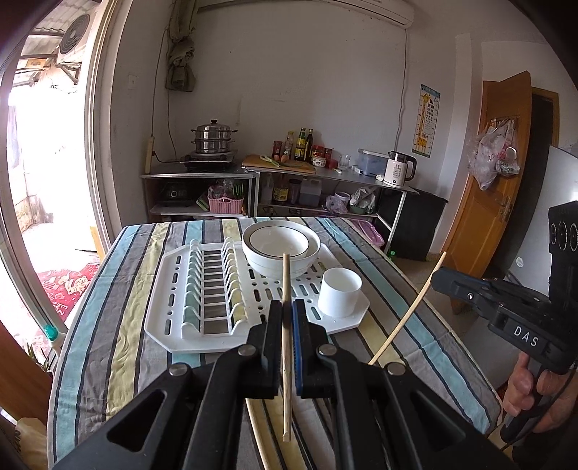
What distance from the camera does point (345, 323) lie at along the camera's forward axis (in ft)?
1.143

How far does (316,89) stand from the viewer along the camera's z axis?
133.9 cm

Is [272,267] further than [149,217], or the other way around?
[149,217]

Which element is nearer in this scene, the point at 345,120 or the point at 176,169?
the point at 176,169

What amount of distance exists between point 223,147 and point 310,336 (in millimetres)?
1435

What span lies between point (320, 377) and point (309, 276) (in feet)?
1.299

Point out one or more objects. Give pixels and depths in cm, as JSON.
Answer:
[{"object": "white cup", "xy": [340, 292], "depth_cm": 33.5}, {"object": "wall", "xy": [307, 90], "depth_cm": 134.5}]

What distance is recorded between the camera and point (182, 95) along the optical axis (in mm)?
1247

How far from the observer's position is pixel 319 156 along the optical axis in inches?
60.52

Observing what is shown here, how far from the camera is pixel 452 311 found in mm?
1345

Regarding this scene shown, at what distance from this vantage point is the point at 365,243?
2.057 feet

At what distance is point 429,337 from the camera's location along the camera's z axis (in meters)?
0.343

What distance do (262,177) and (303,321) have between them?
1.562 meters

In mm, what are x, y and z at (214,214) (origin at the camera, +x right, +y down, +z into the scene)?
(-441, -215, 1328)

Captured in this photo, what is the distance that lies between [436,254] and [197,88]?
2.652m

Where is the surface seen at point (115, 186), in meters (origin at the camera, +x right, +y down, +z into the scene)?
(-0.891, -0.329, 0.882)

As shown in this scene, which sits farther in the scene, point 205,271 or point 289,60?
point 289,60

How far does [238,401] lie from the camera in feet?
0.192
